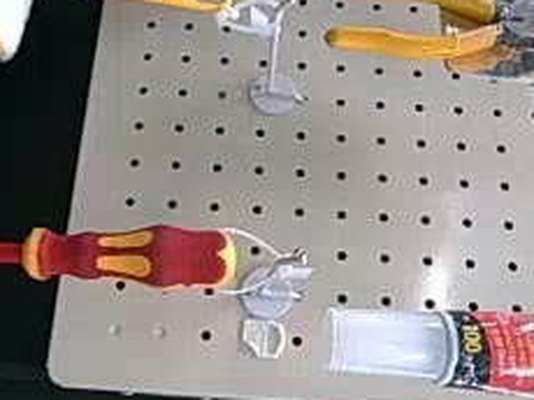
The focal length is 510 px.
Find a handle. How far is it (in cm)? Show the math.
Position in the image: (166, 256)
Edge pixels: (24, 256), (235, 256)
Size in pixels = 235 - 24 = 211 px
Real size ≈ 10.1 cm
Depth = focal length · real size / size in pixels = 510 · 10.1 / 211 = 24.4 cm
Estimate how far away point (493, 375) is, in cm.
22.4
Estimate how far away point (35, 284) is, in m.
0.357
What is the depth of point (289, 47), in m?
0.385
